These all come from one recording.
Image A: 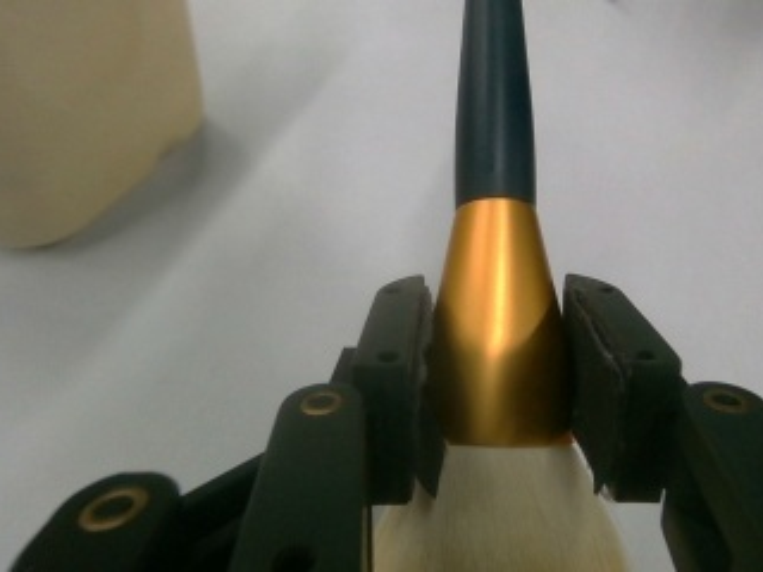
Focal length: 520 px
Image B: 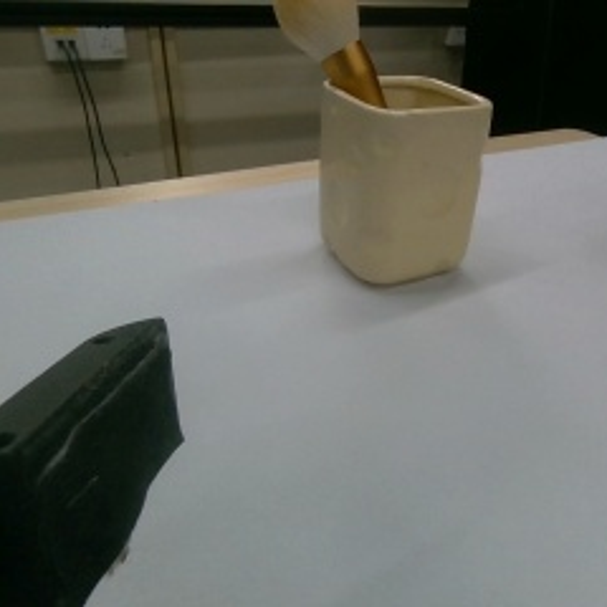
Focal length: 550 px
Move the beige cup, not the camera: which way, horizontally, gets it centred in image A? Right
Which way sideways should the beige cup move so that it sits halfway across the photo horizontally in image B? Left
